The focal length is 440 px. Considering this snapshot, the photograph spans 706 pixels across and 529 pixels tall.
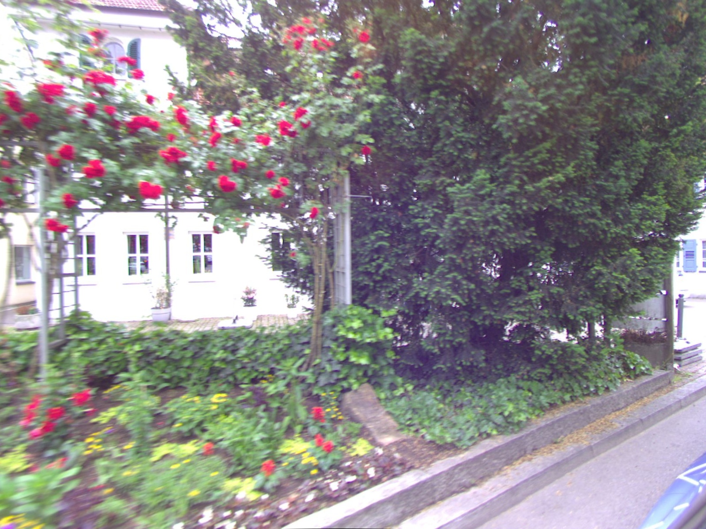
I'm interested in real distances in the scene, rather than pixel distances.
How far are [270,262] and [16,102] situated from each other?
9.14 feet

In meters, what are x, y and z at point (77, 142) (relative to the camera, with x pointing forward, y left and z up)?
(3.03, 1.94, 0.83)

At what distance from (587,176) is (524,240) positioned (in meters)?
0.69

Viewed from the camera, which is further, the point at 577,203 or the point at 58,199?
the point at 577,203

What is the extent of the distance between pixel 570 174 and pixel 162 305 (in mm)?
10597

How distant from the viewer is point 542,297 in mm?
4024

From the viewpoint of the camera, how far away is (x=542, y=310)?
3.78 m

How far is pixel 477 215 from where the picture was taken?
10.8 ft

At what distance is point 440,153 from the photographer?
374 cm

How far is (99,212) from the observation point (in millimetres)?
3552

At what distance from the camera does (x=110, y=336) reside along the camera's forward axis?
9.62m

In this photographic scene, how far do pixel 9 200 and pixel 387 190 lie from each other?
9.93ft

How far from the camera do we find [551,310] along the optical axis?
154 inches

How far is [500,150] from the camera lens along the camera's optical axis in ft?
11.1

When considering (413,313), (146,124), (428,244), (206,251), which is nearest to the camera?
(146,124)

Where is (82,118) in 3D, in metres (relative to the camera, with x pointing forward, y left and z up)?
(3.02, 1.90, 0.99)

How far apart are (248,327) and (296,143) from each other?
7819 mm

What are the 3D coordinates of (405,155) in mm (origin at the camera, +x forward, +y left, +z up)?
(4236, -505, 1017)

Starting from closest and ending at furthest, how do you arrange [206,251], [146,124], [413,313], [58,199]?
[58,199] < [146,124] < [413,313] < [206,251]

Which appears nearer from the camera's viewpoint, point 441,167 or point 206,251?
point 441,167

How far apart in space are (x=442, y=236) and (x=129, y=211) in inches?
97.4

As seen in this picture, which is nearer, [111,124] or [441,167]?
[111,124]

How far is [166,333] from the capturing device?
32.6 feet
